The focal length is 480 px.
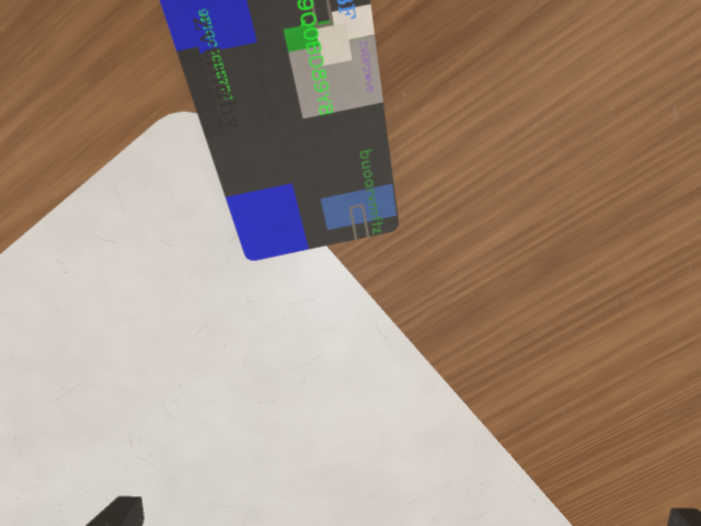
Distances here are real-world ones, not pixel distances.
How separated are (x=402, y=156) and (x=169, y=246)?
0.270 feet

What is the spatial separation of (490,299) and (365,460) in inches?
3.96

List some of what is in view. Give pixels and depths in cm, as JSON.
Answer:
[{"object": "card", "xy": [290, 117], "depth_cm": 14.1}]

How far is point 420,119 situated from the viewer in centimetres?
14.8

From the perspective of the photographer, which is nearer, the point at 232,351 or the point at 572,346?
the point at 232,351

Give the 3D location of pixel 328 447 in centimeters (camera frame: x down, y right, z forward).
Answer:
(8.5, -1.0, 21.8)

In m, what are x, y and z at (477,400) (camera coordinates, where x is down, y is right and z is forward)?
(0.062, 0.057, 0.215)

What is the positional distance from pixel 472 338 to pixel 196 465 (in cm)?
13.4

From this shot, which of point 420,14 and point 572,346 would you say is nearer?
point 420,14

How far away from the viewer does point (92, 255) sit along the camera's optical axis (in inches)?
6.16

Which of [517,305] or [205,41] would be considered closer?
[205,41]

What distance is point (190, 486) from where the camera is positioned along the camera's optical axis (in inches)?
8.65

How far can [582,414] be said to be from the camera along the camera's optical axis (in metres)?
0.230

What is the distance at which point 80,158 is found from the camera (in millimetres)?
141

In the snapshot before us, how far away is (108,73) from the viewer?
0.131 metres

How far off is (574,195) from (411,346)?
0.083 m

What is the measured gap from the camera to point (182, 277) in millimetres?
165

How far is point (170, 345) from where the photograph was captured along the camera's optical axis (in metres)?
0.179
